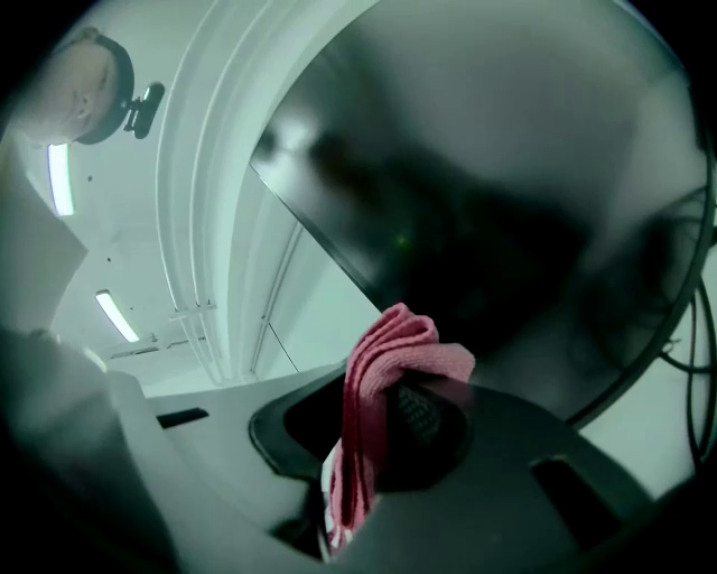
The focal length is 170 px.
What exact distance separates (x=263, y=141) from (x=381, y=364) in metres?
0.22

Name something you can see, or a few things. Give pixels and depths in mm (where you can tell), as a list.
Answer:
- folded cloth (380, 387): 76 mm
- dark screen (503, 191)

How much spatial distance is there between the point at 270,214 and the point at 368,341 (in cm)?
97.9

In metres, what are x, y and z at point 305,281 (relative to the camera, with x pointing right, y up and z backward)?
(-0.360, 0.012, -1.023)

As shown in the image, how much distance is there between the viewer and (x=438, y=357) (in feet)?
0.24

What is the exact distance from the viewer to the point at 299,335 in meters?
1.20

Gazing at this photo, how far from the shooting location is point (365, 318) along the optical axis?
0.80 metres

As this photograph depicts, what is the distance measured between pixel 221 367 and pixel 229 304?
195.8 cm

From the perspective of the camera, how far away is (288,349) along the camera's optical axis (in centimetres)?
136.7

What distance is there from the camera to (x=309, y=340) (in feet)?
3.70

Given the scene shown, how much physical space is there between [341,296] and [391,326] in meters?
0.79

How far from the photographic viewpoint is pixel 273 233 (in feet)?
3.04

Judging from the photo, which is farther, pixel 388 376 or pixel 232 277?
pixel 232 277

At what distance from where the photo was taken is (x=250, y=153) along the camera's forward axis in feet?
2.04

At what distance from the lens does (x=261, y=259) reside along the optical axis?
101.8cm

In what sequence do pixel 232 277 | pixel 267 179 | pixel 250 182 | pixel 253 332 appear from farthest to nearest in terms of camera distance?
pixel 253 332, pixel 232 277, pixel 250 182, pixel 267 179

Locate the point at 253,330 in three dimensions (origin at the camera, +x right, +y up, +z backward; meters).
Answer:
(-1.198, -0.508, -1.637)

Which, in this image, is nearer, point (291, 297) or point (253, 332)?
point (291, 297)
